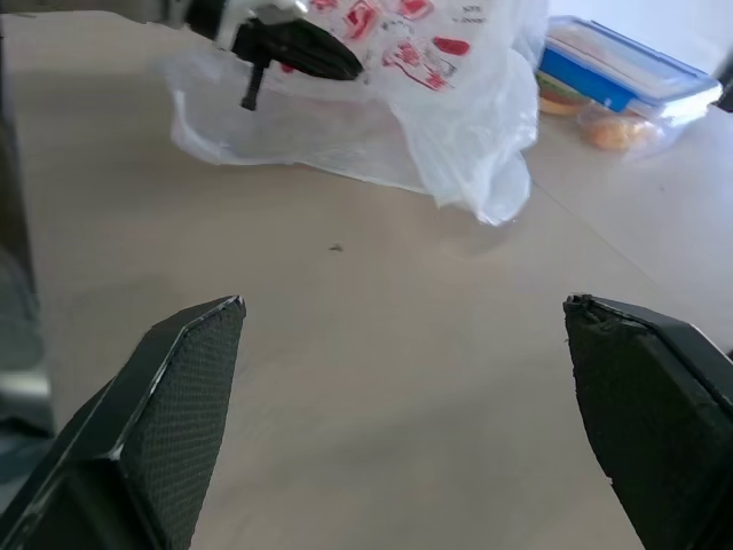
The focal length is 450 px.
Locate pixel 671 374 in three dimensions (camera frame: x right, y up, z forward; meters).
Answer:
(0.045, -0.015, 0.065)

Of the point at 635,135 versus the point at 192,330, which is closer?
the point at 192,330

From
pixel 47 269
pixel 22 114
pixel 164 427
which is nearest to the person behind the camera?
pixel 164 427

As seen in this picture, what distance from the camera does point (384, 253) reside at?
1.042 feet

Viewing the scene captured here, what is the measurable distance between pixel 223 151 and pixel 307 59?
0.326 ft

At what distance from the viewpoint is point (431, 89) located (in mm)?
350

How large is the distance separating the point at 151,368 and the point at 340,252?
0.251m

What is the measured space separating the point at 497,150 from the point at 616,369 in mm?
290

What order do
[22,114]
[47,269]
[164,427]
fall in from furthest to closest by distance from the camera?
[22,114], [47,269], [164,427]

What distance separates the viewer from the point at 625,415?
75 millimetres

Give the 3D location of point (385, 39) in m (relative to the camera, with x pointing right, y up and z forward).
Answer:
(0.022, 0.200, 0.382)

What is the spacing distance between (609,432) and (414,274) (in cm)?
23.0

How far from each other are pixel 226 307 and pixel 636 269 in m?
0.344

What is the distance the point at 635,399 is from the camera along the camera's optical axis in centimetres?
7.2

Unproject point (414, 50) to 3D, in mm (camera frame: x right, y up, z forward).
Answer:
(45, 183, 369)

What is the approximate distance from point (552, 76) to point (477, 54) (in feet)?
0.555

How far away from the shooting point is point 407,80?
359mm

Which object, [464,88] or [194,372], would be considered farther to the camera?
[464,88]

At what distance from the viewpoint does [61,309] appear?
0.259 m

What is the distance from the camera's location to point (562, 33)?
1.695 feet

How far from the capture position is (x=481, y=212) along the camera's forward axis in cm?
33.8

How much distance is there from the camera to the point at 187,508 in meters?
0.068
